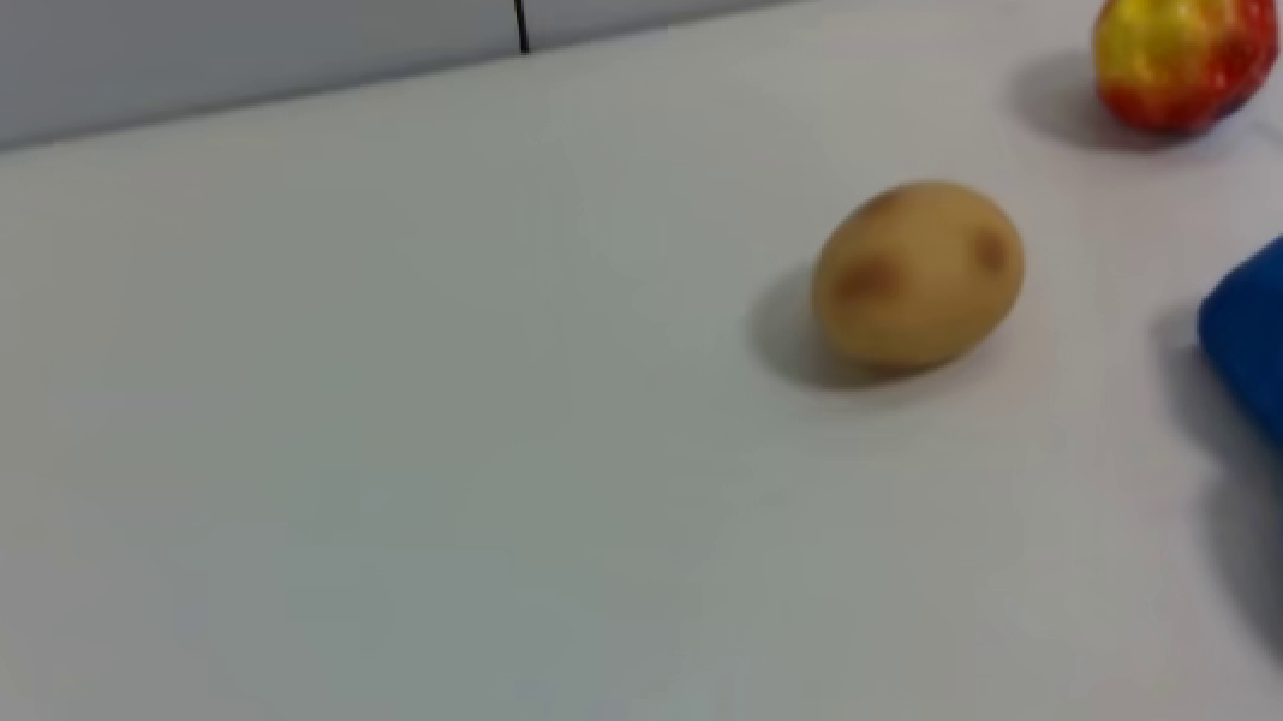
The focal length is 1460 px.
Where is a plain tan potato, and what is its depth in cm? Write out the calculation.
Position in the image: (916, 277)
Endpoints: (815, 276), (1022, 276)
Span in the image = 1022 - 815 = 207 px
Real span: about 6.6 cm
Distance from the camera = focal length * real span / span in the image = 1460 * 6.6 / 207 = 46.6 cm
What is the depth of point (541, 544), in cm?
48.1
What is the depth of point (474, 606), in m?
0.466
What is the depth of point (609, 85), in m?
0.674
